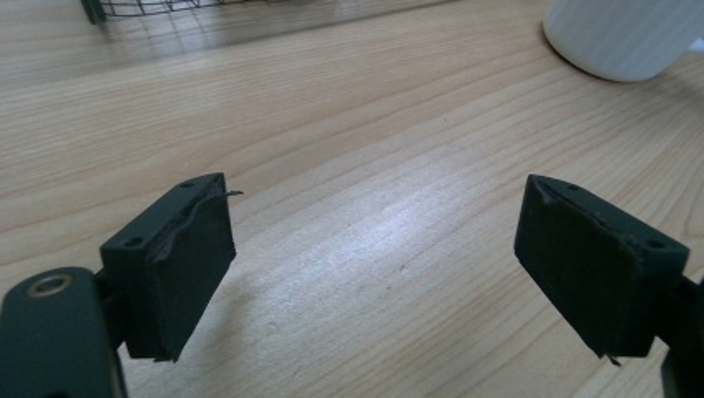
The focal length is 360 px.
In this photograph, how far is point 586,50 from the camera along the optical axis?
21.6cm

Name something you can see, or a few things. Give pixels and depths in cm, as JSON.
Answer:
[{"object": "mug", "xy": [623, 38], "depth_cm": 20.2}]

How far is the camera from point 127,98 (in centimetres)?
15.5

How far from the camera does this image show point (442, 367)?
11.8cm

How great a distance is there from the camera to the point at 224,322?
0.115m

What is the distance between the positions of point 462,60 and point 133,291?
20.4 centimetres

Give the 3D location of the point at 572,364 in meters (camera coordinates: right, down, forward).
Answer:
(0.077, 0.058, 0.126)

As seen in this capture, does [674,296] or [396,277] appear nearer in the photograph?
[674,296]

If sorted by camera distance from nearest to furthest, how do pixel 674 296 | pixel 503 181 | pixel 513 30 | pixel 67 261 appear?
pixel 674 296 < pixel 67 261 < pixel 503 181 < pixel 513 30

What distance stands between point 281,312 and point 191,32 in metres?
0.152

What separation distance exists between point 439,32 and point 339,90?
0.288 feet

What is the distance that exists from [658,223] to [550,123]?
69 mm

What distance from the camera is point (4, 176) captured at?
128mm

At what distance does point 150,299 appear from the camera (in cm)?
6.5

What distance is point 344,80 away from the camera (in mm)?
184

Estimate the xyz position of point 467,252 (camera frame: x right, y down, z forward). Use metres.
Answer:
(0.046, 0.021, 0.143)

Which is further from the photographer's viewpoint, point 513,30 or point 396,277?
point 513,30

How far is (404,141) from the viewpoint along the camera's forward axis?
0.168 meters
